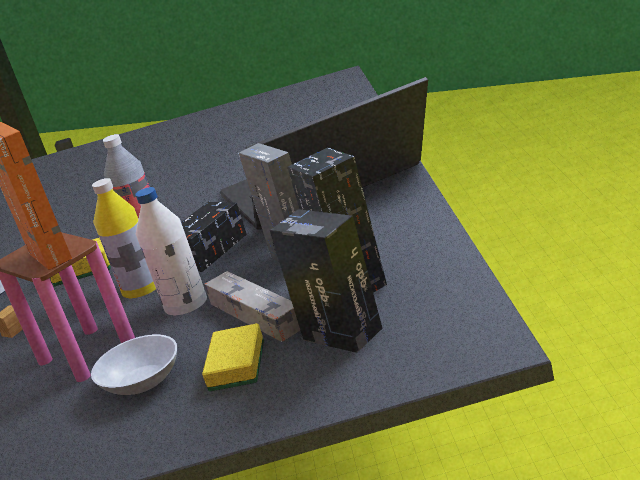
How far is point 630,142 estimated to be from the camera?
3459mm

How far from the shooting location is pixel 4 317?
1.563 metres

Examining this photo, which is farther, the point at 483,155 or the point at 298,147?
the point at 483,155

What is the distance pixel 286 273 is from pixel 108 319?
39.9 cm

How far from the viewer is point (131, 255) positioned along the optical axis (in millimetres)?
1561

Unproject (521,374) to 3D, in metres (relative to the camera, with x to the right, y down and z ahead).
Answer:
(0.240, 0.160, 1.161)

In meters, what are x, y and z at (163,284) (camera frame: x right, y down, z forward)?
(-0.238, 0.068, 1.480)

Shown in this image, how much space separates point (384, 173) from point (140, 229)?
0.504 m

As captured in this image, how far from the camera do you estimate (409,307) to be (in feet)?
4.425

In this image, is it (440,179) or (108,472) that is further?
(440,179)

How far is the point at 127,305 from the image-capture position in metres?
1.576

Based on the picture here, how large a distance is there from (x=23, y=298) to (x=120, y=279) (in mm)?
193

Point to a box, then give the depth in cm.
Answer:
(253,305), 138.6 cm

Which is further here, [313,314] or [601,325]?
[601,325]

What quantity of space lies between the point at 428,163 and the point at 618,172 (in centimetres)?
75.9

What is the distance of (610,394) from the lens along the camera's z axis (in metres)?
2.269

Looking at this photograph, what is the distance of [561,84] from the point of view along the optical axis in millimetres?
4144

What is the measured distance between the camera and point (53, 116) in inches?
214.73
